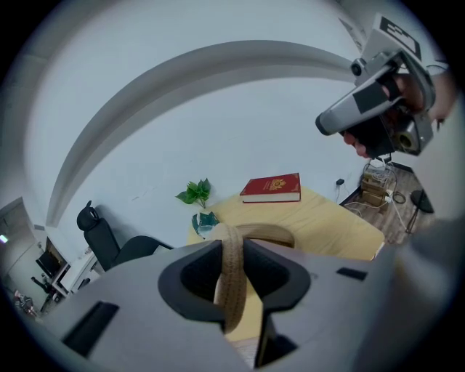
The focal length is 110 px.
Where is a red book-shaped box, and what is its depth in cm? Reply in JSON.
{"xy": [280, 187], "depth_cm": 47.1}
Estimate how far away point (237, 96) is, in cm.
50.0
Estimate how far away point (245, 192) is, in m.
0.549
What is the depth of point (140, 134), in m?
0.473
